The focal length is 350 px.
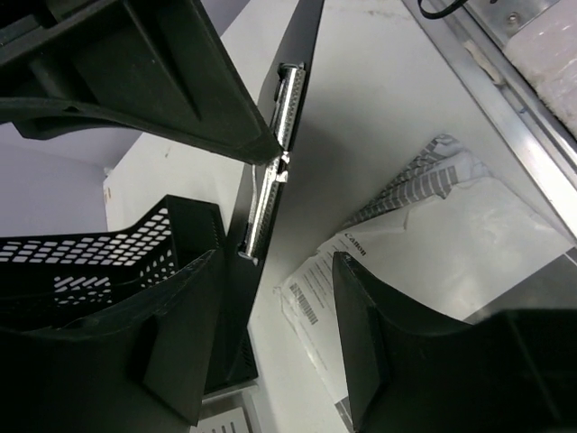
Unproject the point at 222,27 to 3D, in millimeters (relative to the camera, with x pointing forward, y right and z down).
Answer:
(608, -120, -337)

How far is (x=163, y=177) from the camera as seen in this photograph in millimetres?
646

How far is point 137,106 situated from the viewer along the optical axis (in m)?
0.14

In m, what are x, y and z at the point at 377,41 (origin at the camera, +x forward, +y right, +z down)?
(0.395, 0.097, -0.203)

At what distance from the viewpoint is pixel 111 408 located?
0.06 metres

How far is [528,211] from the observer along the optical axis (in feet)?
0.89

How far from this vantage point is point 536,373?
0.106 ft

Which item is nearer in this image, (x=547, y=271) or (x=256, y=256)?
(x=256, y=256)

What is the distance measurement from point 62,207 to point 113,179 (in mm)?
116

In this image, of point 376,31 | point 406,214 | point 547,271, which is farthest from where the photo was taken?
point 376,31

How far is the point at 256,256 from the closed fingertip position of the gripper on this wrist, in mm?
16

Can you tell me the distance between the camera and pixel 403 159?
0.35 m

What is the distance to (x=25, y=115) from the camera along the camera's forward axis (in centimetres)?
13.4

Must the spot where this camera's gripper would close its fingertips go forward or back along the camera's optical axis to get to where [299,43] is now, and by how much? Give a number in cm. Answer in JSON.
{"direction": "forward", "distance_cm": 2.7}

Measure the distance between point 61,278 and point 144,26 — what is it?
0.55 meters

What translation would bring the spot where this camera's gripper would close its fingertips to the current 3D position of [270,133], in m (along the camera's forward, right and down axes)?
(0.002, -0.003, -0.054)

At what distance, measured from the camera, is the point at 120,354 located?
0.203ft

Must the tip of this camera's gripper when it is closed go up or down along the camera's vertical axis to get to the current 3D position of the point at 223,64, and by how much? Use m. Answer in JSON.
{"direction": "up", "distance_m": 0.080}

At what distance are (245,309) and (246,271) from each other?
0.02 m

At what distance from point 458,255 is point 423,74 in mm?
187

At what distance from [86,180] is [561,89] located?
85.3 centimetres

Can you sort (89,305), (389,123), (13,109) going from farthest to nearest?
(89,305) > (389,123) > (13,109)

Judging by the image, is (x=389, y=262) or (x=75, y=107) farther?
(x=389, y=262)

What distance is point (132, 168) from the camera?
73.1cm

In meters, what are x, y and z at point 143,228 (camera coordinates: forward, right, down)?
(0.535, -0.224, 0.011)

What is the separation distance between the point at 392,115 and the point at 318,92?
110 millimetres

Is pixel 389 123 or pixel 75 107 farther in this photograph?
pixel 389 123
